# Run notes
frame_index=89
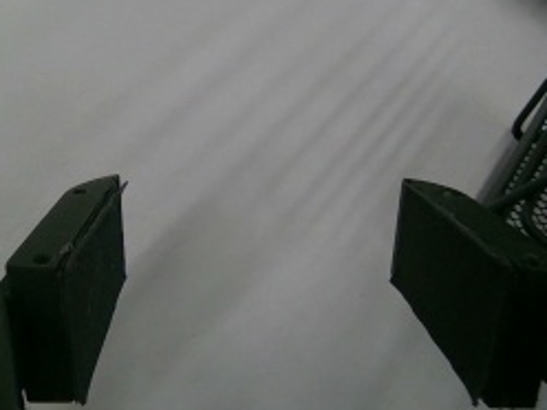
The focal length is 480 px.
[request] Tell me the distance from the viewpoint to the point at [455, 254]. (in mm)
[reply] Depth: 84 millimeters.
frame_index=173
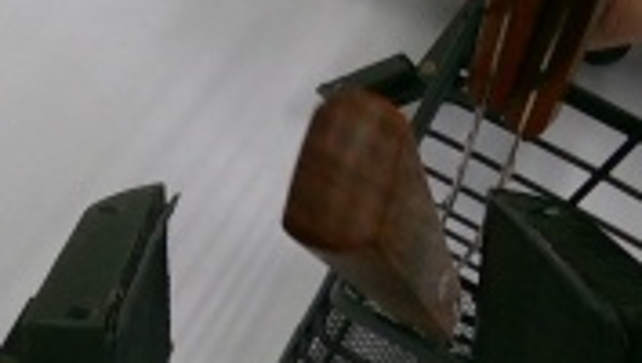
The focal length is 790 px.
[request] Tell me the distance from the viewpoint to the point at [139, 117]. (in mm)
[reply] Somewhere near 312 millimeters.
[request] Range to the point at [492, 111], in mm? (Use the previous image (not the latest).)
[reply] It's about 183 millimeters away.
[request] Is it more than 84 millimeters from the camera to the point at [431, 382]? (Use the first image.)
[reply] Yes
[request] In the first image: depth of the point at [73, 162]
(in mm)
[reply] Close to 136 millimeters.
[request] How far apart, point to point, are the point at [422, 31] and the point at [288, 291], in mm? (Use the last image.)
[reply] Roughly 147 millimeters.
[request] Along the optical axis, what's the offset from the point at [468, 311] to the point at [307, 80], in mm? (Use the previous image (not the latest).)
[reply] Just about 86 millimeters.
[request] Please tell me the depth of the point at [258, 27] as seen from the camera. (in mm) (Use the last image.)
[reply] Roughly 349 millimeters.
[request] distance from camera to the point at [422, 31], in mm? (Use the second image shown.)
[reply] Close to 369 millimeters.
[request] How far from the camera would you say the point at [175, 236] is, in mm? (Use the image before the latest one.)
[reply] 138 millimeters or so.
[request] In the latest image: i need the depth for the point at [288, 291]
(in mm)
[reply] About 291 millimeters from the camera.
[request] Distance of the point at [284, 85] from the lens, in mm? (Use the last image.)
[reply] 337 millimeters or so.
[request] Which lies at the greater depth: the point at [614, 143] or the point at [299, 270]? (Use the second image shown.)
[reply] Farther: the point at [614, 143]
